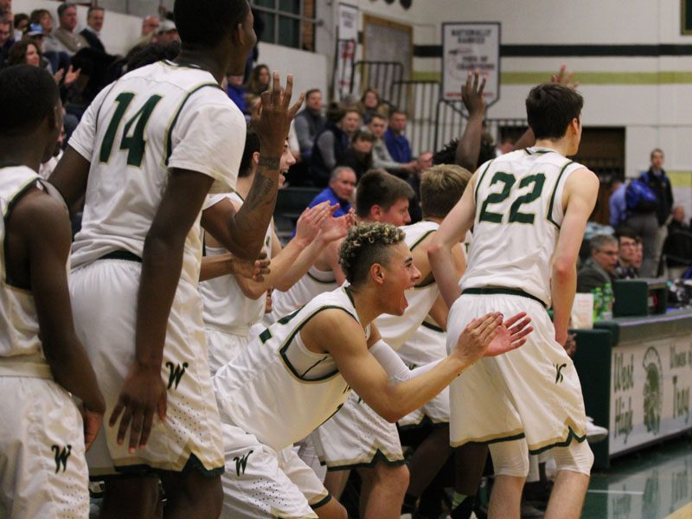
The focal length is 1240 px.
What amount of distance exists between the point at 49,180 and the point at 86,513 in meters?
0.96

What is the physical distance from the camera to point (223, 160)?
10.8 feet

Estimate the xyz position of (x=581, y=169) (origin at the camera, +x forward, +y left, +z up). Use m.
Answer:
(5.17, -0.98, 0.37)

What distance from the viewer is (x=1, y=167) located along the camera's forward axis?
10.6 ft

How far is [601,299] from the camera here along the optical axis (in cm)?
929

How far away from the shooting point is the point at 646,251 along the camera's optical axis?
1935 cm

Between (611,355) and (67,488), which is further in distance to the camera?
(611,355)

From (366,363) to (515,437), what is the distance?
128 centimetres

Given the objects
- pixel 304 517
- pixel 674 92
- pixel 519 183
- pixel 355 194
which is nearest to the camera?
pixel 304 517

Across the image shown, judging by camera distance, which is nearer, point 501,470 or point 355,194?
point 501,470

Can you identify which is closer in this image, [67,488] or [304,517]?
[67,488]

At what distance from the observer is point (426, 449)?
6.21m

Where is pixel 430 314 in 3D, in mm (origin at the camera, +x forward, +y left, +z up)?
(6378, -433, -282)

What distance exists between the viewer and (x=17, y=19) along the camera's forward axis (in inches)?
501

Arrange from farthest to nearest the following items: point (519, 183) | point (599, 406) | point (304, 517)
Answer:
point (599, 406) > point (519, 183) > point (304, 517)

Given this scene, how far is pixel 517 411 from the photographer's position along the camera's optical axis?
16.8ft

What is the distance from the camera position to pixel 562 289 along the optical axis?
5.01 m

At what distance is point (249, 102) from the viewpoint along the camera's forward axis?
1403cm

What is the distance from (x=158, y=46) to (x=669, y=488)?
475cm

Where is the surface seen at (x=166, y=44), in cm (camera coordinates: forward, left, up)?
(451, 65, 78)

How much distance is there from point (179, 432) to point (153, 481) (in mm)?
291

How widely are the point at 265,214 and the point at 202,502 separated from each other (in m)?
0.82

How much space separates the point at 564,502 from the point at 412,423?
1.36m
